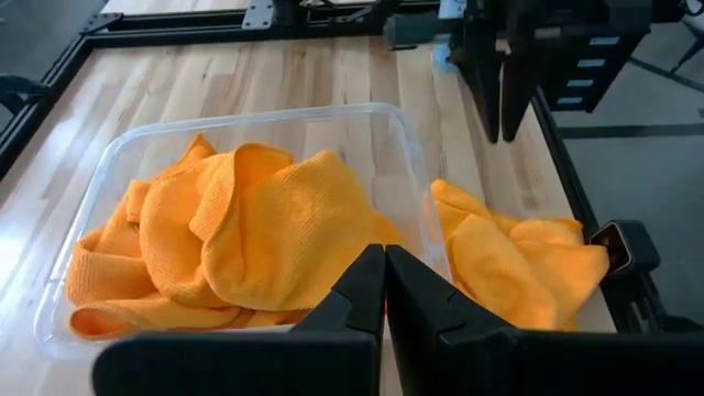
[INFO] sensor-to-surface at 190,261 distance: 24.6 centimetres
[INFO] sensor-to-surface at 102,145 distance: 50.4 centimetres
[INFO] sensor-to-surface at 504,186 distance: 42.6 centimetres
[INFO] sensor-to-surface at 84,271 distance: 22.1 centimetres
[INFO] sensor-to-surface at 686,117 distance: 159.9 centimetres
